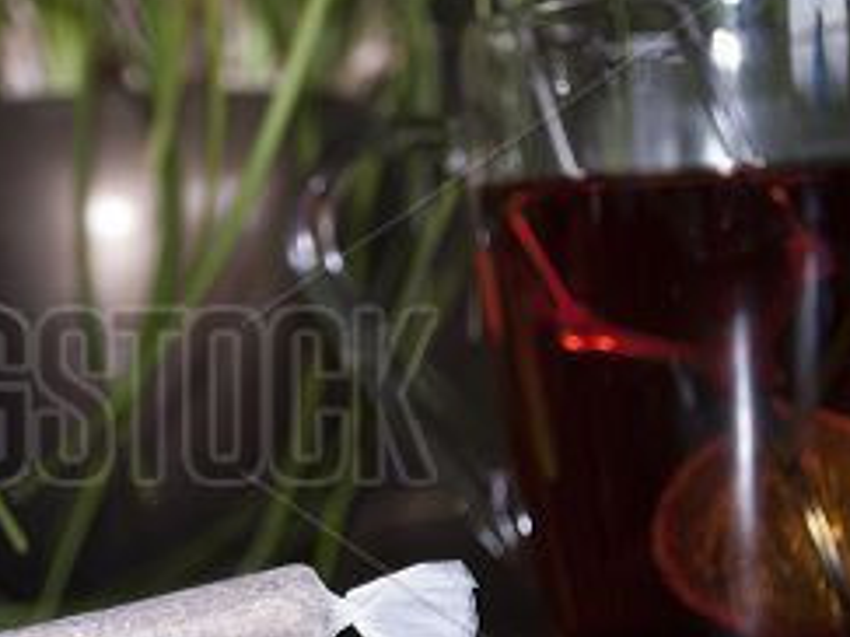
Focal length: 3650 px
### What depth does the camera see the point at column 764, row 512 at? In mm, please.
Close to 579 mm.

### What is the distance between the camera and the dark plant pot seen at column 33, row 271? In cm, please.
Around 70.2 cm.

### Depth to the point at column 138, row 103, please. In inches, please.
Roughly 28.0 in.

